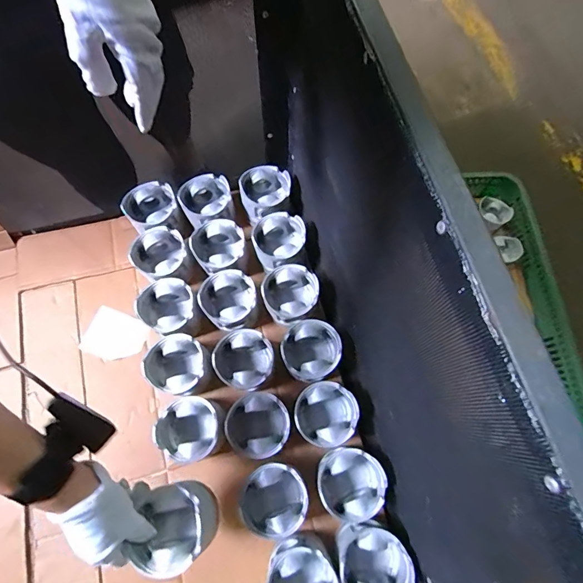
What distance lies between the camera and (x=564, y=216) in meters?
1.112

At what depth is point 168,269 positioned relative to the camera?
0.641 metres

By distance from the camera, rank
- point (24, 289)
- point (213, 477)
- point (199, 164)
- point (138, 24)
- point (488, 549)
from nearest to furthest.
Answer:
point (488, 549)
point (138, 24)
point (213, 477)
point (24, 289)
point (199, 164)

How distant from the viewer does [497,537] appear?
27.1 cm

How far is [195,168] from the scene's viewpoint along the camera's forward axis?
0.862 m

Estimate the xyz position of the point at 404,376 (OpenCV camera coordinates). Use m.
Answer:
(0.133, 0.100, 0.436)

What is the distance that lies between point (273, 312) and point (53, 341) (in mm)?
396

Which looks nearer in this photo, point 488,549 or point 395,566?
point 488,549

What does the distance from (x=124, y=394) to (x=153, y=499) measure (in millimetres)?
224

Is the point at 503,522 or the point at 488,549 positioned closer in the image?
the point at 503,522

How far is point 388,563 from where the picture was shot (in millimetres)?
516

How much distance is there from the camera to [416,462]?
1.455ft

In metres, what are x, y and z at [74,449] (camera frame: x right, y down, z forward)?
(-0.216, 0.157, 0.369)

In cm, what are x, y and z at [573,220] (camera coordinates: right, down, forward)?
(82.7, -20.8, 108.9)

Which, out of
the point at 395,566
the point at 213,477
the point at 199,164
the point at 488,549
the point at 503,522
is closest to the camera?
the point at 503,522

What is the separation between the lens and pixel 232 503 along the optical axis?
58.0 centimetres

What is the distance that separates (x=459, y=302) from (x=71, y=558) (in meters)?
0.653

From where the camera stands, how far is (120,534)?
38.1cm

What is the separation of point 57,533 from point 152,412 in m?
0.210

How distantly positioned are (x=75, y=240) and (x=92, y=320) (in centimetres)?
17.0

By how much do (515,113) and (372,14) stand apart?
107.8 cm

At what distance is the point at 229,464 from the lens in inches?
23.98

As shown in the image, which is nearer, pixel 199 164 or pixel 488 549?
pixel 488 549
